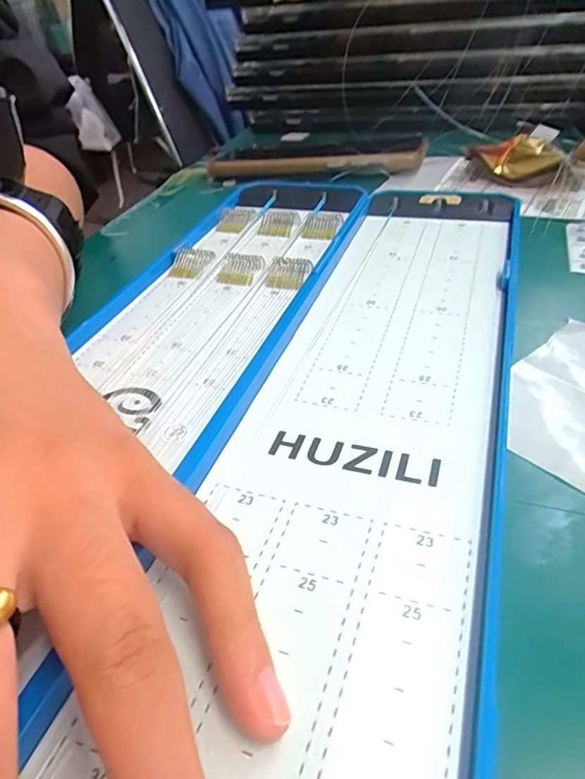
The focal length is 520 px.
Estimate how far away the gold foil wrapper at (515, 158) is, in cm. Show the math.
Endpoints: (466, 151), (565, 159)
Actual span ~ 6.5 cm
Span in pixels = sqrt((565 - 466)**2 + (159 - 151)**2) = 99 px
Depth = focal length * actual span / span in pixels = 520 * 6.5 / 99 = 34.1 cm
